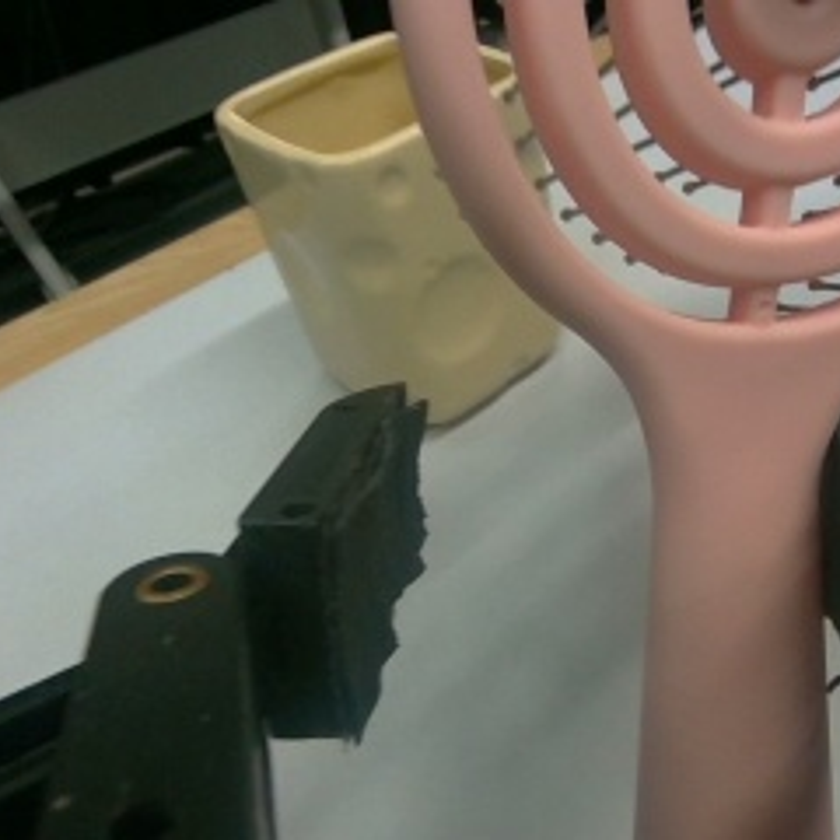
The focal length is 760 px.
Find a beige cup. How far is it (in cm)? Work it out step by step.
Location: (414, 316)
Edges: (287, 73), (475, 409)
Span in the image = sqrt((475 - 287)^2 + (409 - 73)^2) = 385 px
Physical span: about 13.2 cm
Distance = focal length * physical span / span in the image = 760 * 13.2 / 385 = 26.1 cm
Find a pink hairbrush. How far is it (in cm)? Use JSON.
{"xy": [740, 383], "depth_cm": 8.6}
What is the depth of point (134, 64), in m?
1.444
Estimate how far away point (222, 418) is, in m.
0.307
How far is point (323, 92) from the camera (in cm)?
26.7
